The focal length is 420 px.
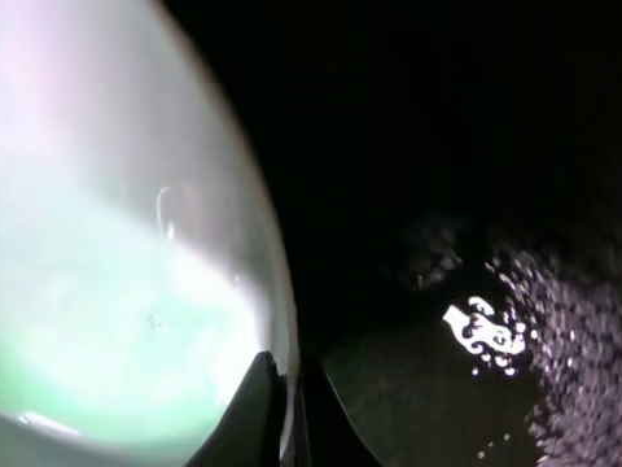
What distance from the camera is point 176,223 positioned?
95 mm

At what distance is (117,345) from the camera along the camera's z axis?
0.114 metres

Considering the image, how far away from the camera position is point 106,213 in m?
0.098

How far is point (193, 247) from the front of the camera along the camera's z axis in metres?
0.096

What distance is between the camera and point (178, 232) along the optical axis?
0.314 ft

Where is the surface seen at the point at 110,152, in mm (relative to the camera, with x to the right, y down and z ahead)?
(-45, -18, 92)

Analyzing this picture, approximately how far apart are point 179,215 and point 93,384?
67 millimetres

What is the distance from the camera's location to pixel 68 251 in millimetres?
105

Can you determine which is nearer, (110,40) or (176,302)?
(110,40)

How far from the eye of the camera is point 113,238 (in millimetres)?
100

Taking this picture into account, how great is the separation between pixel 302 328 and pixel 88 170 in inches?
2.45

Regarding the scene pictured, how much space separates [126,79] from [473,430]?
0.113 m

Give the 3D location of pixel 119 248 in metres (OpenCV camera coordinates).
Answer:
(-0.048, 0.004, 0.101)

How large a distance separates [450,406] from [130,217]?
0.089 m

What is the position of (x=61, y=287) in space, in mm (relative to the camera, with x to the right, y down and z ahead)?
(-69, 15, 111)

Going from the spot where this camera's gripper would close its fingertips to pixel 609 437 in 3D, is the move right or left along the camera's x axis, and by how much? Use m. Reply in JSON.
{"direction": "right", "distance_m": 0.072}

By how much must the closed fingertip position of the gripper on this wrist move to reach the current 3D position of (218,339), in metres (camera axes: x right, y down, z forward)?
(-0.016, -0.008, 0.009)

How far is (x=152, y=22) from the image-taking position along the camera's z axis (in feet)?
0.266

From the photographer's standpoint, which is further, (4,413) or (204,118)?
(4,413)

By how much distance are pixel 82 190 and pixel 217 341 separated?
0.163 feet

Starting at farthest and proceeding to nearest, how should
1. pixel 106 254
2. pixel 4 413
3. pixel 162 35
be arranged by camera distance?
pixel 4 413
pixel 106 254
pixel 162 35

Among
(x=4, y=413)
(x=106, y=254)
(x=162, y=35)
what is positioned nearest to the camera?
(x=162, y=35)

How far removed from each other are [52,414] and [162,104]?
113 millimetres

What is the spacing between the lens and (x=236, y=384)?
0.108m

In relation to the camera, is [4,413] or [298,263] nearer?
[298,263]

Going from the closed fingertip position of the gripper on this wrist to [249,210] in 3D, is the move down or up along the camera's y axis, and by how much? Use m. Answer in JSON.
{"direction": "up", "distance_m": 0.039}

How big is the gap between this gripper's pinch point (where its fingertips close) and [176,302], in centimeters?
3.3
